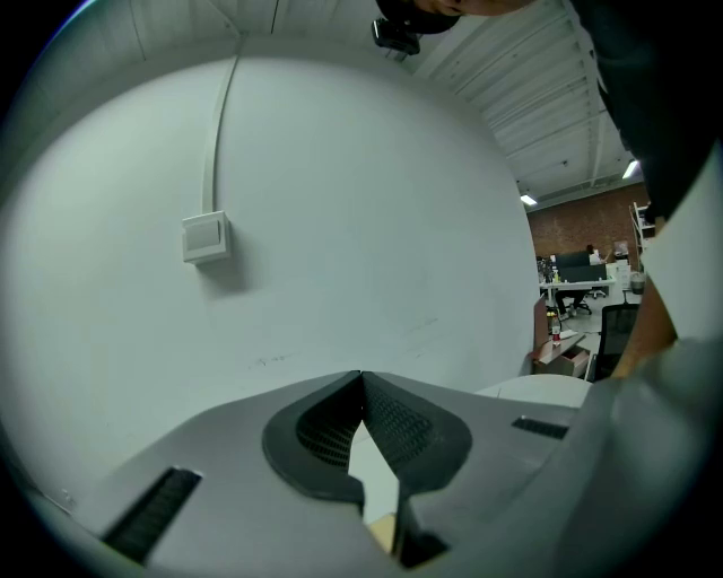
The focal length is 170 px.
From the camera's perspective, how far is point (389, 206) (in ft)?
1.52

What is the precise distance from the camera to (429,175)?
554 millimetres

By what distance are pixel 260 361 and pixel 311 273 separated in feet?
0.72

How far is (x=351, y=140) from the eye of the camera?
429 millimetres

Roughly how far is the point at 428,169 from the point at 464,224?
0.26 metres

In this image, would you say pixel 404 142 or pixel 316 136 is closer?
pixel 316 136

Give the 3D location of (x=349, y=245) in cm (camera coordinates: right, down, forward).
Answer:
(-3.1, -10.2, 40.7)

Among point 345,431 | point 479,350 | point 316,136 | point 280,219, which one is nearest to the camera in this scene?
point 345,431

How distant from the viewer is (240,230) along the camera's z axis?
1.009 feet

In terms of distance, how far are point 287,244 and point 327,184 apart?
0.19 m

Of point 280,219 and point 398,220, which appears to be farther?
point 398,220

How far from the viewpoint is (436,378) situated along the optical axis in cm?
50.5

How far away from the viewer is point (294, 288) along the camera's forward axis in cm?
35.1

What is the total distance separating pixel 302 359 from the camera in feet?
1.14

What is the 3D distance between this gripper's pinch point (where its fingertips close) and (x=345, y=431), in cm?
4.6

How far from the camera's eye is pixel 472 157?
2.452 feet

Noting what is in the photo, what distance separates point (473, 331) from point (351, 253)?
1.886 ft

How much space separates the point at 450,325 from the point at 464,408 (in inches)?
21.99

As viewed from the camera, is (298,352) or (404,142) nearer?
(298,352)

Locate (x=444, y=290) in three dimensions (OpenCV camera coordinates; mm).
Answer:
(273, 11, 535)

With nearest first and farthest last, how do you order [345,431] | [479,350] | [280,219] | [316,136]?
[345,431], [280,219], [316,136], [479,350]

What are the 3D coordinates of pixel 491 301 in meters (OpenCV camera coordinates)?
(0.600, 0.068, 0.678)

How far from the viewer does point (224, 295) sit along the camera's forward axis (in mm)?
290

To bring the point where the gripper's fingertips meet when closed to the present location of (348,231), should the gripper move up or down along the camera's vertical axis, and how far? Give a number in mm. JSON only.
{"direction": "up", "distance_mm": 190}

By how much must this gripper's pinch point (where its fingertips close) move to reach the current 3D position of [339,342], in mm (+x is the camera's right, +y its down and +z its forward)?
(-61, 76, 274)

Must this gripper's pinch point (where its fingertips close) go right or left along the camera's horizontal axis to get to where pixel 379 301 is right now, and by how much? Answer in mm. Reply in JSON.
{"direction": "right", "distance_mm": 34}

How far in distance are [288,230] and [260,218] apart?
69 mm
